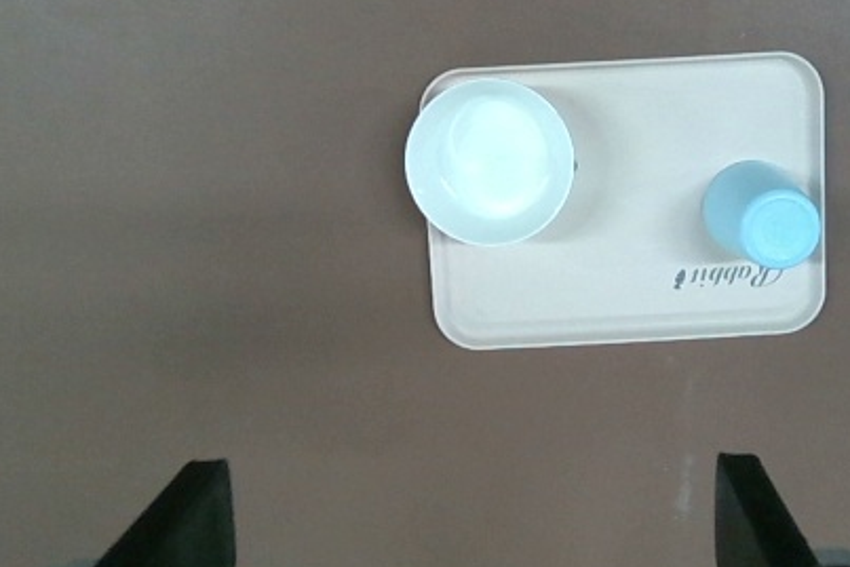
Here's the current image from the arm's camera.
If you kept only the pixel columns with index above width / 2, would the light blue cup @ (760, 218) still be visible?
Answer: yes
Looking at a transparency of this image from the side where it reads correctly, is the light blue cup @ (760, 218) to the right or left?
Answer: right
